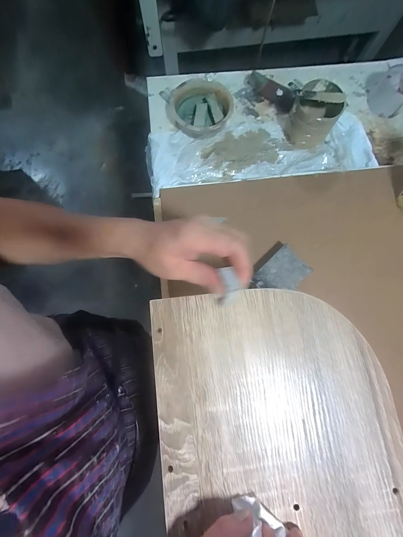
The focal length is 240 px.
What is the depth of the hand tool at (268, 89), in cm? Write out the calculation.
Edges: (250, 74), (292, 106)
Real span across the view ≈ 11.8 cm
Span in pixels = √((292 − 250)² + (106 − 74)²) = 53 px
Depth = focal length × real span / span in pixels = 240 × 11.8 / 53 = 53.4 cm
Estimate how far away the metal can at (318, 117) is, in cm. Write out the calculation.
Edges: (333, 82), (292, 145)
Real span across the view ≈ 15.0 cm
Span in pixels = √((333 − 292)² + (145 − 82)²) = 75 px
Depth = focal length × real span / span in pixels = 240 × 15.0 / 75 = 48.0 cm
